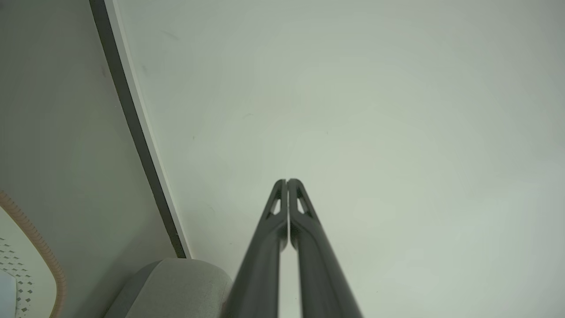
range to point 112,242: 59.3 cm.
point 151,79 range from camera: 58.2 cm.
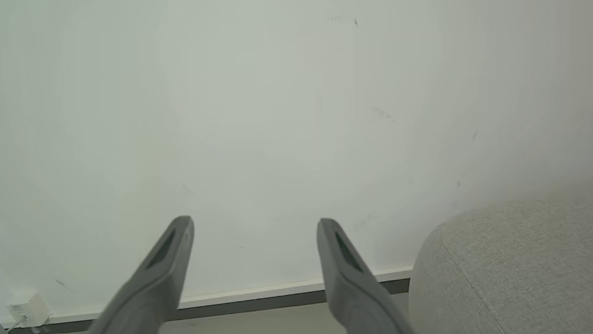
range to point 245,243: 72.0 cm.
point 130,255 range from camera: 73.8 cm.
